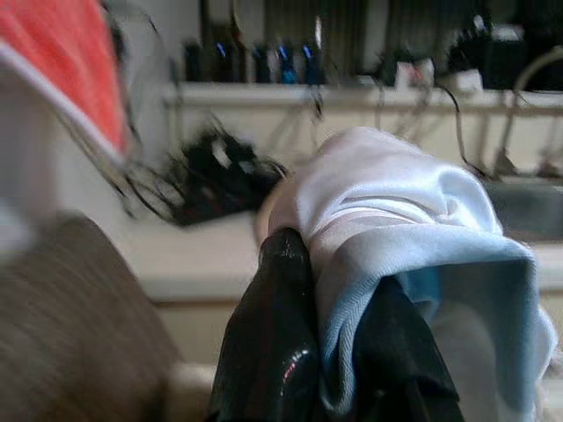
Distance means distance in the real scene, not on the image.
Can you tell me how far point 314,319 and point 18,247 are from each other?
328mm

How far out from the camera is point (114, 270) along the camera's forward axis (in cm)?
38.8

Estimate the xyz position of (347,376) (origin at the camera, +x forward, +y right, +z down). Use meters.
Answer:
(0.057, 0.010, 0.026)

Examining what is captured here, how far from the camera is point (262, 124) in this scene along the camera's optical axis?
34.10 inches

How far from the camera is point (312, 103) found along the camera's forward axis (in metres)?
0.849

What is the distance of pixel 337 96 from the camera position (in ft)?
2.778

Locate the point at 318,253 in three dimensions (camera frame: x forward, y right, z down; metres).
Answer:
(0.077, 0.007, 0.009)

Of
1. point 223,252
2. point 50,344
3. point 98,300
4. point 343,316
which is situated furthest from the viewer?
point 223,252

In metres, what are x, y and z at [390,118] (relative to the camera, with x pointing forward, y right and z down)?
(0.878, 0.262, -0.233)

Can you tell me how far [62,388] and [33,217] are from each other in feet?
0.596

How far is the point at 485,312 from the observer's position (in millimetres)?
79

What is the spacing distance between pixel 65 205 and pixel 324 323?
0.455 meters

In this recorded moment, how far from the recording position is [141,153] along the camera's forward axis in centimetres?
67.8

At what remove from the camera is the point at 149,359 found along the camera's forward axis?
15.66 inches

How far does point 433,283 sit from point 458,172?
0.049 m

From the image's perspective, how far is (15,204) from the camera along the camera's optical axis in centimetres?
34.0

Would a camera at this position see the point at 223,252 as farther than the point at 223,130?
No

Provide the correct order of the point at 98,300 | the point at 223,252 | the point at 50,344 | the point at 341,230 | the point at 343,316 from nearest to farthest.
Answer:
the point at 343,316 → the point at 341,230 → the point at 50,344 → the point at 98,300 → the point at 223,252

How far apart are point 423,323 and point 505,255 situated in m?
0.024

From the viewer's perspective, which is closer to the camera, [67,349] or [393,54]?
[67,349]

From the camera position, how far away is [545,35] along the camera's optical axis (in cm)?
84.4

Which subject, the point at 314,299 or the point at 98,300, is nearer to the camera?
the point at 314,299

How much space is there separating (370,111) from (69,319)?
2.519 ft
